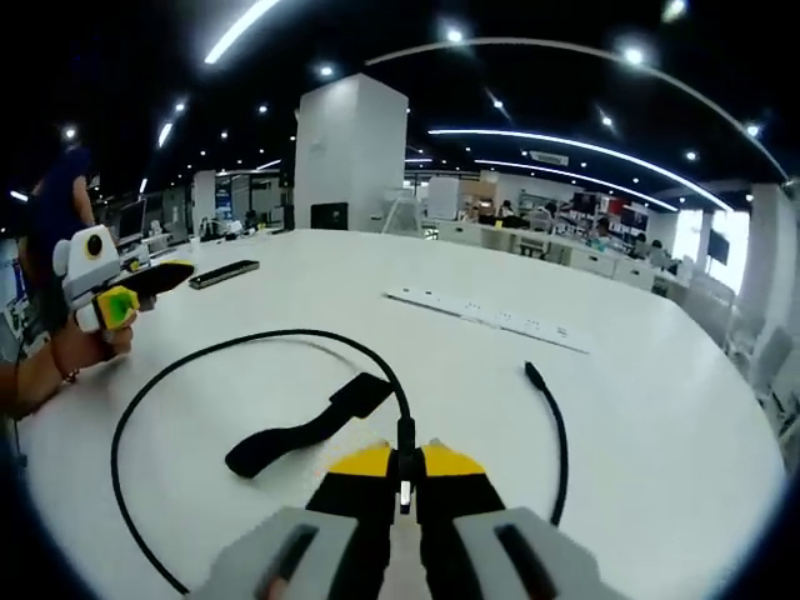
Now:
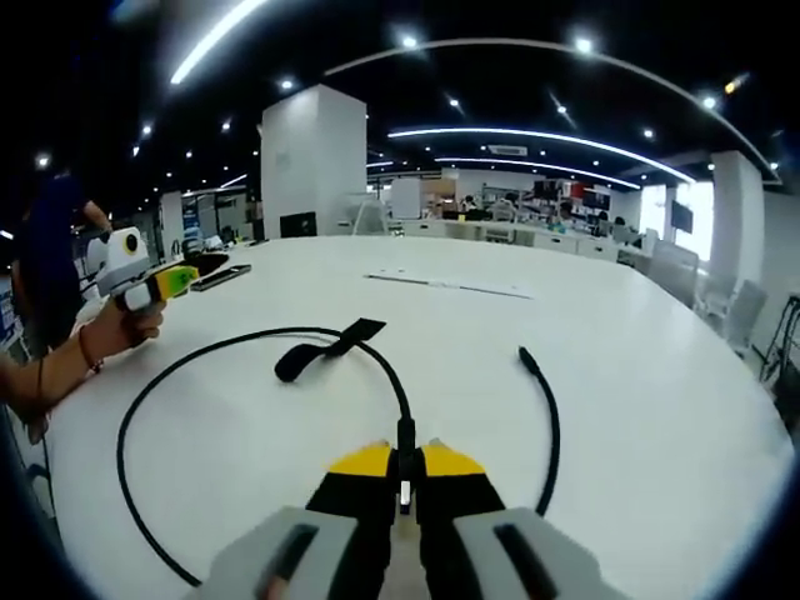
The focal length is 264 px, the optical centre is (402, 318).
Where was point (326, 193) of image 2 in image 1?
[361, 185]
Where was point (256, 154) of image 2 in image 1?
[293, 139]
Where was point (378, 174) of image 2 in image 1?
[416, 170]
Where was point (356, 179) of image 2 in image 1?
[393, 174]
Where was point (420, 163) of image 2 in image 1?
[459, 163]
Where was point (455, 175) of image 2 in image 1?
[494, 179]
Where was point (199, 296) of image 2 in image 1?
[196, 295]
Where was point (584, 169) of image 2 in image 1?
[623, 185]
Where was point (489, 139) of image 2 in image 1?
[530, 145]
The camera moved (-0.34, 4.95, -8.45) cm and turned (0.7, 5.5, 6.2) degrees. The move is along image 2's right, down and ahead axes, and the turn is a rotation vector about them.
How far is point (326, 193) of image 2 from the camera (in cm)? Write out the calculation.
Same point in image 1: (361, 185)
Lens distortion: too large to triangulate
Depth ~ 255.8 cm
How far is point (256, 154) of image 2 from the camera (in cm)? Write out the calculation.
Same point in image 1: (293, 139)
Lens distortion: too large to triangulate
Depth ~ 332.9 cm
